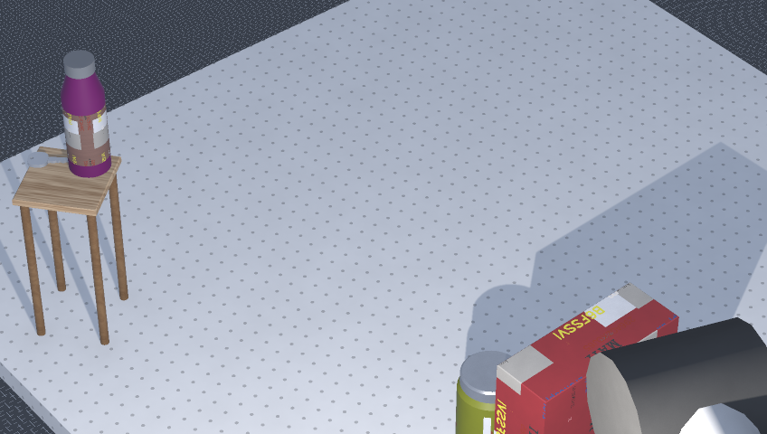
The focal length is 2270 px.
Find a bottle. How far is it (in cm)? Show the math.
Location: (84, 117)
Endpoints: (62, 116), (106, 111)
Apparent span = sqrt((106 - 62)**2 + (116 - 111)**2) = 44 px
True span ~ 4.3 cm
Depth = focal length * true span / apparent span = 2270 * 4.3 / 44 = 221.8 cm
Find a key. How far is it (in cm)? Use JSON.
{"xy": [42, 159], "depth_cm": 229.8}
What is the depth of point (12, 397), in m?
3.58
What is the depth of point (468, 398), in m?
2.13
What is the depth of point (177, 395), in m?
2.31
